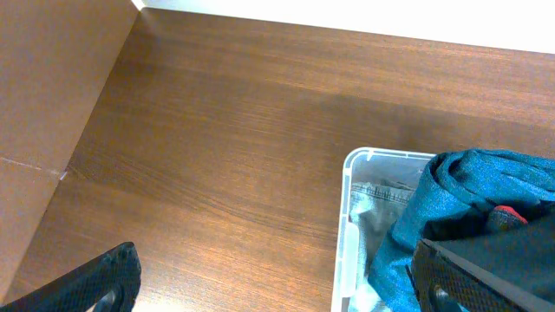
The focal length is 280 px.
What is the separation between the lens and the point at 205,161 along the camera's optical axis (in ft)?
1.744

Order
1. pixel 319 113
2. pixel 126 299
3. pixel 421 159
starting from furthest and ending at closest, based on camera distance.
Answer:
pixel 319 113 → pixel 421 159 → pixel 126 299

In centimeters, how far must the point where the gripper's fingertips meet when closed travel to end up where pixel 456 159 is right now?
29.0

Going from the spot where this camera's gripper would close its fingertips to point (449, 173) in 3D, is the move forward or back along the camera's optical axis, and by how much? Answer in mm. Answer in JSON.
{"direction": "forward", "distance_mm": 203}

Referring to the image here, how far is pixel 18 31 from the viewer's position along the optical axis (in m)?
0.458

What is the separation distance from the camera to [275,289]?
447 mm

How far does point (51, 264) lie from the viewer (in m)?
0.519

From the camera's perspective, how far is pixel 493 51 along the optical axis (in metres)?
0.511

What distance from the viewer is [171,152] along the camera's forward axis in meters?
0.549

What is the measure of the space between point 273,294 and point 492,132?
45.2 cm

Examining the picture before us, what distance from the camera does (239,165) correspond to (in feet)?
1.700

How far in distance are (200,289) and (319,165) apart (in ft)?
0.948

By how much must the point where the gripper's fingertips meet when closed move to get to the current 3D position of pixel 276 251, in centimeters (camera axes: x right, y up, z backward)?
(-0.4, -12.3, -36.9)

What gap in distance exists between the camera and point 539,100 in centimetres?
47.3

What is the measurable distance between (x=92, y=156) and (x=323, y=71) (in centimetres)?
50.1

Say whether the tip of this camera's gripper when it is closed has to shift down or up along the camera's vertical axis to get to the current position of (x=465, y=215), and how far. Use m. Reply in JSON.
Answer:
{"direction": "down", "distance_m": 0.030}

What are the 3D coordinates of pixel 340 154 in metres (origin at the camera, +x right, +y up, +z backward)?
(0.107, 0.004, -0.497)

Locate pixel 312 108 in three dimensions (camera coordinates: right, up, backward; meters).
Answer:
(0.063, 0.090, -0.530)

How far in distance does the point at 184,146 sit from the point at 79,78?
0.866ft

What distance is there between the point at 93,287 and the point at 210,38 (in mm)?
628

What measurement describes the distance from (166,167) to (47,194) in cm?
25.2

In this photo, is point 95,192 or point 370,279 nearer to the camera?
point 370,279

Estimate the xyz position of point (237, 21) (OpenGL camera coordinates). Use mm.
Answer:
(-93, 300, -620)

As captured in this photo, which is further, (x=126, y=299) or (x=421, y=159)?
(x=421, y=159)

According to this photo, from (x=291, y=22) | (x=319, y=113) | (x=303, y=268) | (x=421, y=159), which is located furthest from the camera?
(x=291, y=22)

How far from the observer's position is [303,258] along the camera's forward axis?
45.5 centimetres

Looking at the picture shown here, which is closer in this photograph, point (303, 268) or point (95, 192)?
point (303, 268)
